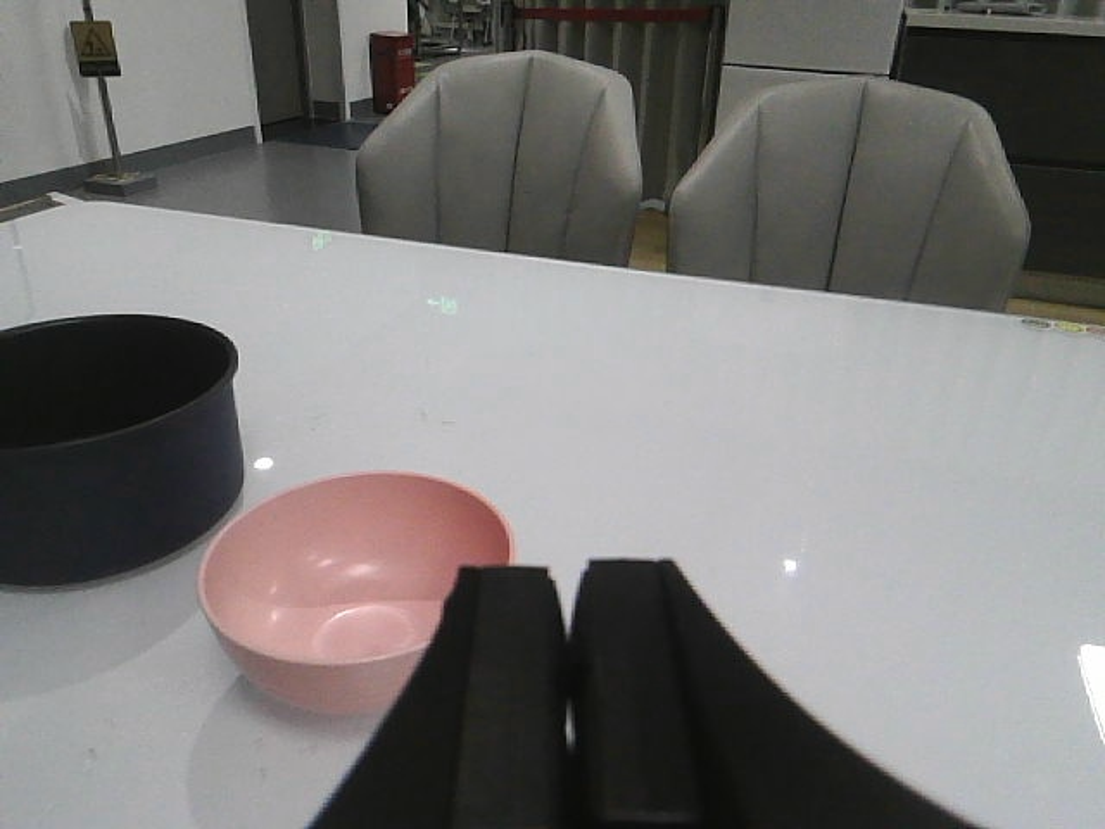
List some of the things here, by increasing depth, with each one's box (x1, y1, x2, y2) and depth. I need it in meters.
- black pot: [0, 314, 243, 585], 0.403 m
- pink bowl: [199, 473, 513, 713], 0.408 m
- gray chair: [668, 78, 1029, 311], 1.219 m
- gray chair: [356, 52, 642, 264], 1.408 m

